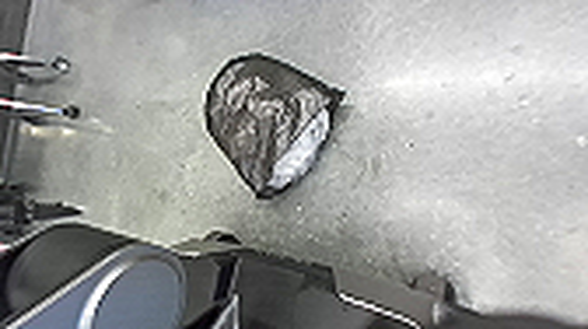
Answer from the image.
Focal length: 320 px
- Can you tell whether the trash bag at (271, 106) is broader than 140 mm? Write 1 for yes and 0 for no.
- 1
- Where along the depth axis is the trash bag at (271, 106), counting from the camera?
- 751 mm
